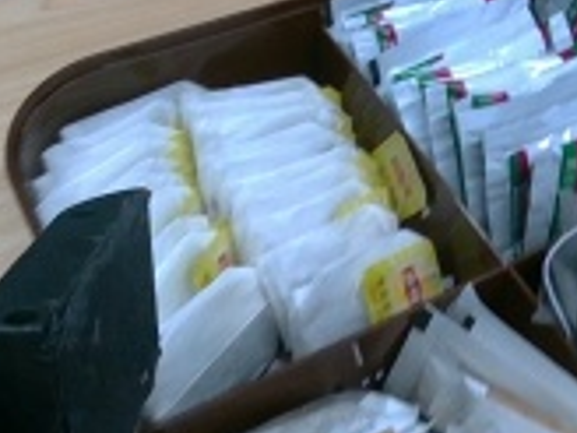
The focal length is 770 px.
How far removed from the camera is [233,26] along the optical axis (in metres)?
0.28

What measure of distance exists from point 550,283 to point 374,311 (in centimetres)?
5.9

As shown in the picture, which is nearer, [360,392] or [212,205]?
[360,392]

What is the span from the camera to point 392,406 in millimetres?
217

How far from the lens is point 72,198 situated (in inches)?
10.10

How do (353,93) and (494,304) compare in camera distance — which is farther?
(353,93)

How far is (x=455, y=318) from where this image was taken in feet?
0.75

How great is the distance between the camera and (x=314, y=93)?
0.29 metres

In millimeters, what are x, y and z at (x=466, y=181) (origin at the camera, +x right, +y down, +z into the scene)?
(62, -12, 265)

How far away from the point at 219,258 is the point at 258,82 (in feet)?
0.27

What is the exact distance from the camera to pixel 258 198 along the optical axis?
0.858 feet

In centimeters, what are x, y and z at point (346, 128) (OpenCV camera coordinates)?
(2.2, -3.3, 29.3)

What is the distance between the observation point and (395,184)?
0.28m

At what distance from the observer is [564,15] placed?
29.7 centimetres

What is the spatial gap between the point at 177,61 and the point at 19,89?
0.10 meters

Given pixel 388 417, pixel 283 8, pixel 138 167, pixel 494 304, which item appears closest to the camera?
pixel 388 417

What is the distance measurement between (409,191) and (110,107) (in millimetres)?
111

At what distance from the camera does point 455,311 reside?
22.9cm

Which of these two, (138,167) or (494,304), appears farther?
(138,167)

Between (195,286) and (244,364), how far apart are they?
0.03 m

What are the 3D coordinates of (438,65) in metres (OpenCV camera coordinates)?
(0.055, -0.055, 0.284)

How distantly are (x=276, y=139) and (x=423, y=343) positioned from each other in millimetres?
94

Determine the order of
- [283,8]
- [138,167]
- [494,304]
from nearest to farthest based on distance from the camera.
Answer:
1. [494,304]
2. [138,167]
3. [283,8]
